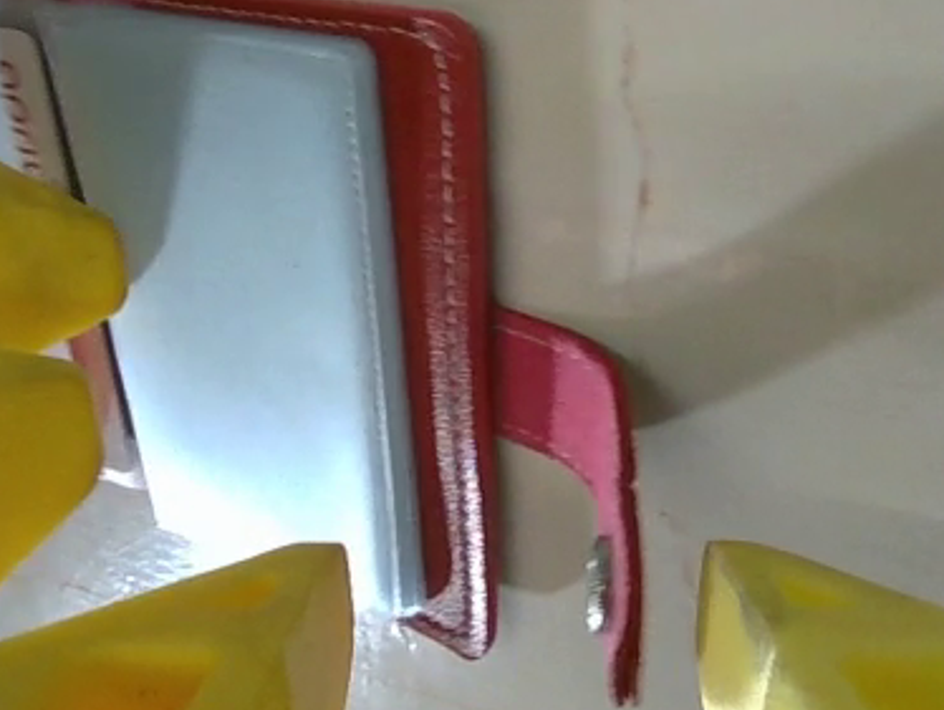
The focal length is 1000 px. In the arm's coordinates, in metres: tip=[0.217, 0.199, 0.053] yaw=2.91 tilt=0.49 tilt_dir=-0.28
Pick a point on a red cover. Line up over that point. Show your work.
Red cover: pixel (559, 400)
Where the gripper would land: (678, 381)
Error right in the image: about -0.017 m
Error up in the image: about -0.007 m
Image right, in the arm's axes = (cos(yaw), sin(yaw)) = (cos(2.91), sin(2.91)) = (-0.973, 0.230)
Image up, in the arm's axes = (-sin(yaw), cos(yaw)) = (-0.230, -0.973)
Move = error right * image right + error up * image up = -0.017 * (-0.973, 0.230) + (-0.007) * (-0.230, -0.973) = (0.018, 0.003) m
Target = tip + move = (0.217, 0.199) + (0.018, 0.003) = (0.235, 0.202) m
Length of the move = sqrt(0.018^2 + 0.003^2) = 0.018 m
Lined up before the move (within 0.02 m)? 0.018 < 0.02, so yes
